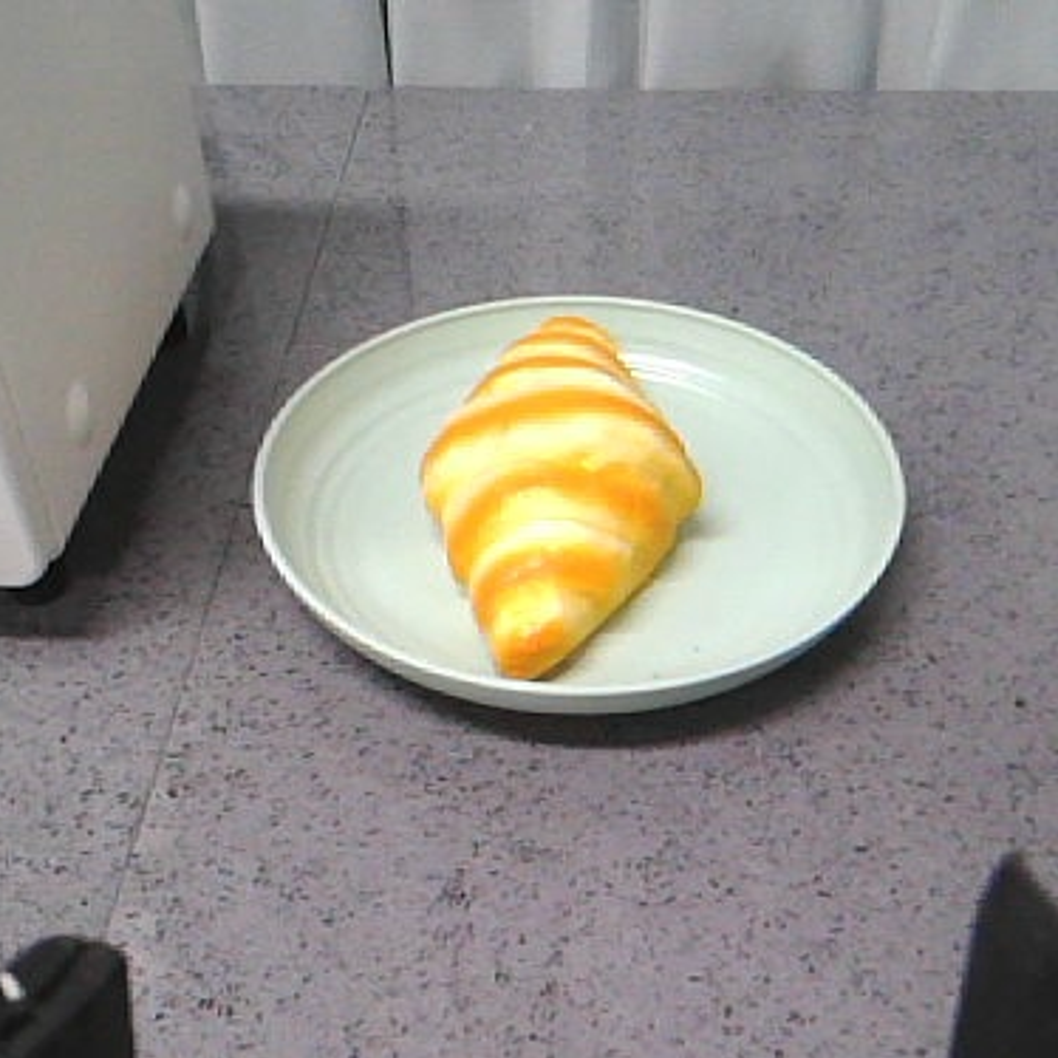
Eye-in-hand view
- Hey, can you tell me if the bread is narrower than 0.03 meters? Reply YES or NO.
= NO
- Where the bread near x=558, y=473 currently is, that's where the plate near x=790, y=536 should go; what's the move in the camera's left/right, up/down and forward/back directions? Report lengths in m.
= left 0.074, up 0.015, back 0.039
